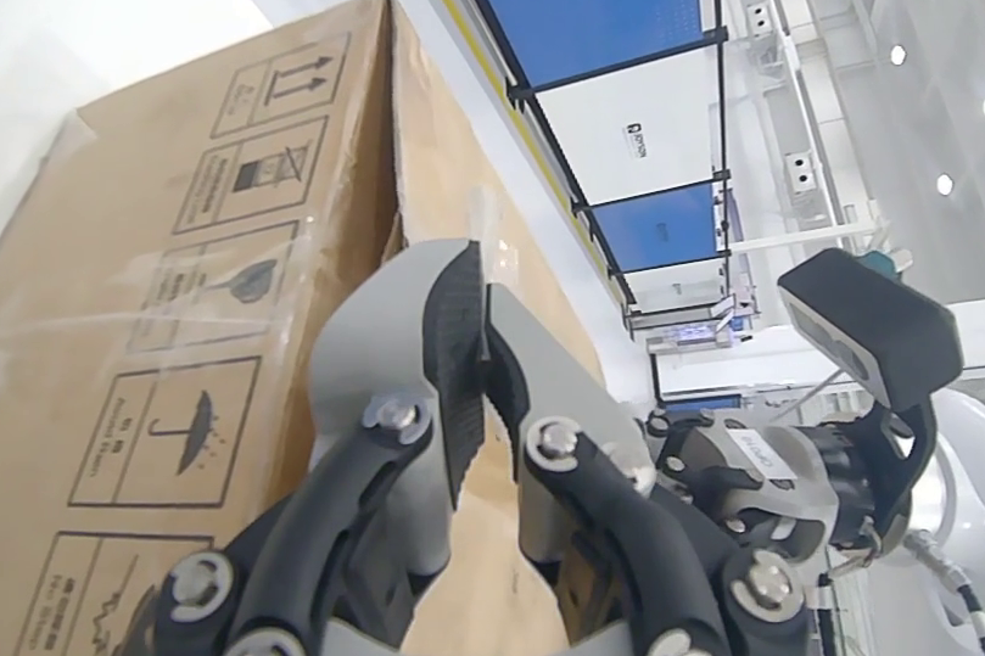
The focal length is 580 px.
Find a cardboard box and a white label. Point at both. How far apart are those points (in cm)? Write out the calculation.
Cardboard box: pixel (111, 410), depth: about 14.0 cm
White label: pixel (750, 442), depth: about 27.3 cm
Difference across the image: about 22.3 cm
Depth difference = 27.3 - 14.0 = 13.3 cm
Straight-line distance = sqrt(difference across the image^2 + depth difference^2) = sqrt(22.3^2 + 13.3^2) = 26.0 cm
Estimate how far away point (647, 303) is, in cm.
597.9
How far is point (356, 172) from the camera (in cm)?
15.8
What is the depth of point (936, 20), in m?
6.953
